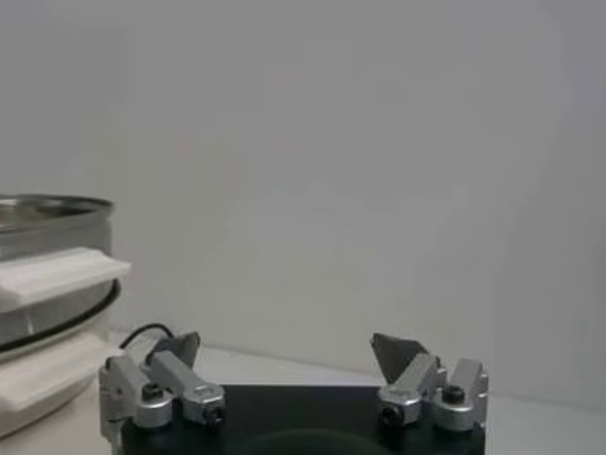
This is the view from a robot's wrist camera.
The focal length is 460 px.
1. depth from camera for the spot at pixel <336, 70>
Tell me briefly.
Around 52.9cm.
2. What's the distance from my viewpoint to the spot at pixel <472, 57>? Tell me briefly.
Depth: 48.5cm.
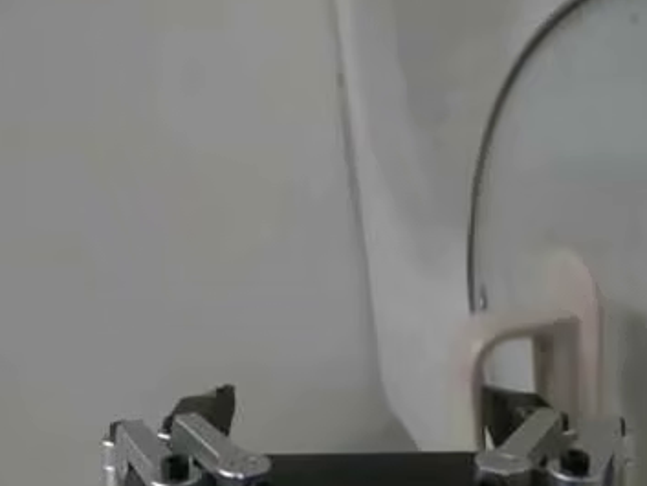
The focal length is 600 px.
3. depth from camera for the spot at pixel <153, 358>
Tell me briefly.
Around 64.0cm.
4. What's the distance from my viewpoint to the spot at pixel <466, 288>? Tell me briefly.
Depth: 37.5cm.
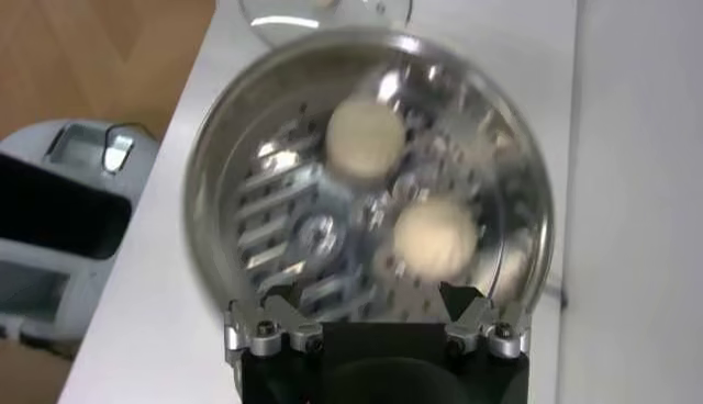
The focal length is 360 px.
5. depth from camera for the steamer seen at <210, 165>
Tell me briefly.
Around 29.8cm.
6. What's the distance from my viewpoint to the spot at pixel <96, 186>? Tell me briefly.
Depth: 97.0cm.
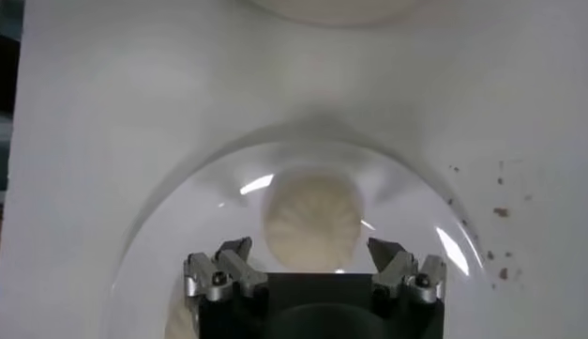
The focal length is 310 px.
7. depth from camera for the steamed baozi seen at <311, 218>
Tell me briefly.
Around 27.1cm.
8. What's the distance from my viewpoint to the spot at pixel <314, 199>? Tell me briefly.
Depth: 27.1cm.
